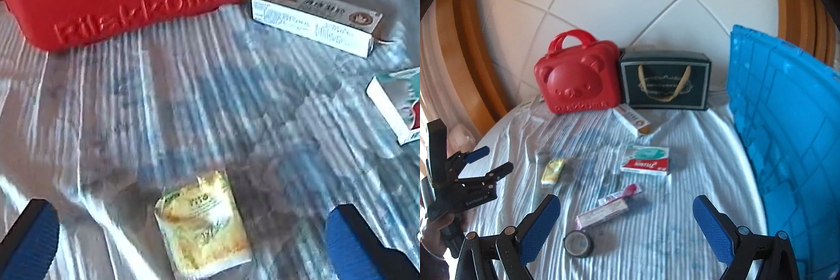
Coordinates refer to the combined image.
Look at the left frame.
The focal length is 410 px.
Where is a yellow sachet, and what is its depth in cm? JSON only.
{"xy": [204, 234], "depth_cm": 26.6}
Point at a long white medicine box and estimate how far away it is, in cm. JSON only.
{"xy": [317, 21], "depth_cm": 40.6}
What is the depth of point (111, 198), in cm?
31.0
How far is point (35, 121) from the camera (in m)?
0.394
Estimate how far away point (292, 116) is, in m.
0.350
